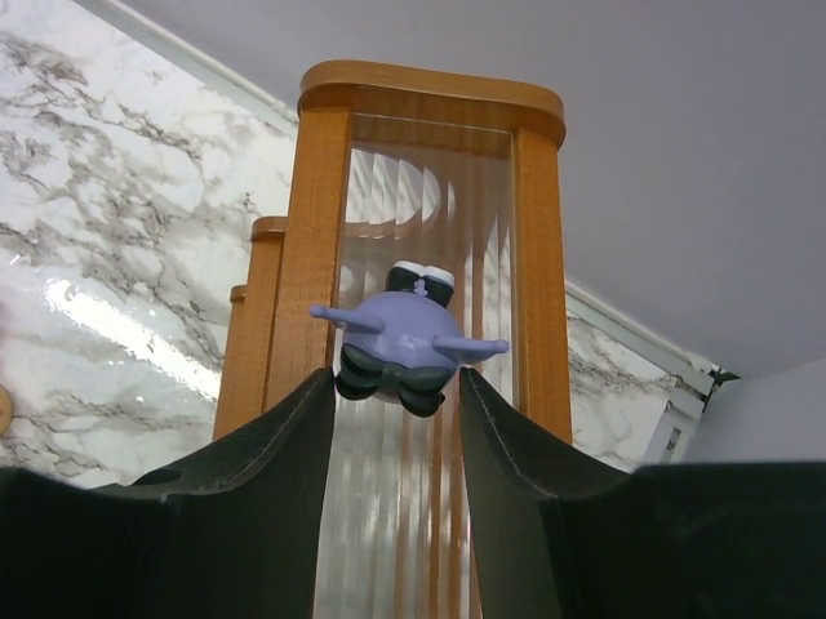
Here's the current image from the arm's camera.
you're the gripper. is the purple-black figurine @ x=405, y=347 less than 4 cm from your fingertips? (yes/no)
yes
